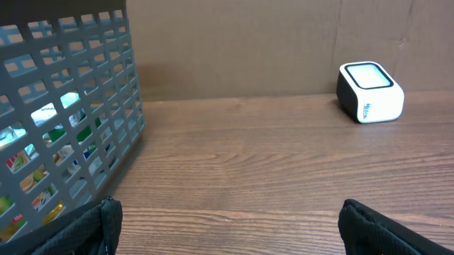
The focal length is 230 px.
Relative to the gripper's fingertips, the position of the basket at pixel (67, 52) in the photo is higher.
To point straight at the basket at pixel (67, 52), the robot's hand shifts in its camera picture up.
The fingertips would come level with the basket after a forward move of 17.0 cm.
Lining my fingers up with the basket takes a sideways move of 16.2 cm left.
